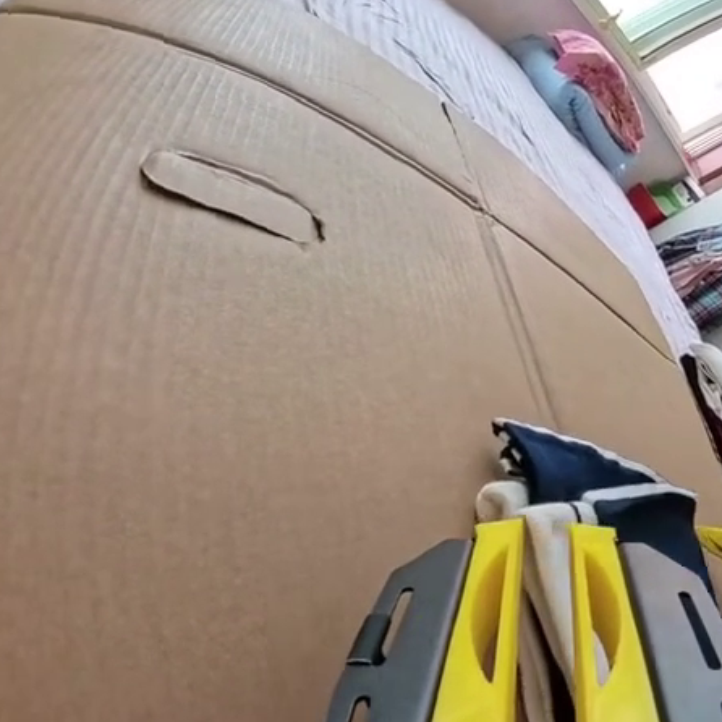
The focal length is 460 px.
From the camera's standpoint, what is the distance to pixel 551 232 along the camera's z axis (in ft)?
2.191

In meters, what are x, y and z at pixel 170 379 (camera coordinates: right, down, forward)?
(-0.080, 0.003, 0.194)

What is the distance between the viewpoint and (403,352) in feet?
0.958

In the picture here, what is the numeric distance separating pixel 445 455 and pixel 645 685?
209 millimetres

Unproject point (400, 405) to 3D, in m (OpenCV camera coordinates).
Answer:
(0.022, 0.025, 0.262)

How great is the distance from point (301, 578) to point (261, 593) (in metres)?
0.019

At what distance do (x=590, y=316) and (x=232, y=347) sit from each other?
0.519m

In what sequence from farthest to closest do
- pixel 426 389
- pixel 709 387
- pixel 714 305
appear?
1. pixel 714 305
2. pixel 709 387
3. pixel 426 389

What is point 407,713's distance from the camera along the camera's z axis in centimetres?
6.1

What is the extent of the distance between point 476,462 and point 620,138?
89.28 inches

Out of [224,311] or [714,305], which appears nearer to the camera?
[224,311]

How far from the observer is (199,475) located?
0.578 feet

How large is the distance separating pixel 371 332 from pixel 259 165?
5.65 inches

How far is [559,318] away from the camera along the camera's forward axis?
1.638 ft

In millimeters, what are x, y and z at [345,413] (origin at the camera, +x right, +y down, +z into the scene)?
(-8, 26, 236)

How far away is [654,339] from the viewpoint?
834 millimetres

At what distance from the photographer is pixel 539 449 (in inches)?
10.14

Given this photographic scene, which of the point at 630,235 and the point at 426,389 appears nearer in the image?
the point at 426,389

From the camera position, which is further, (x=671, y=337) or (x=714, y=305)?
(x=714, y=305)

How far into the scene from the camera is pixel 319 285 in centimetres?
28.0

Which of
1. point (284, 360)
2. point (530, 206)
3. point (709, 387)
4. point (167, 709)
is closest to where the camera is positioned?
point (167, 709)

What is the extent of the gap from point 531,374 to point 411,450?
182 millimetres

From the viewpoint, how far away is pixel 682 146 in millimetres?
2571
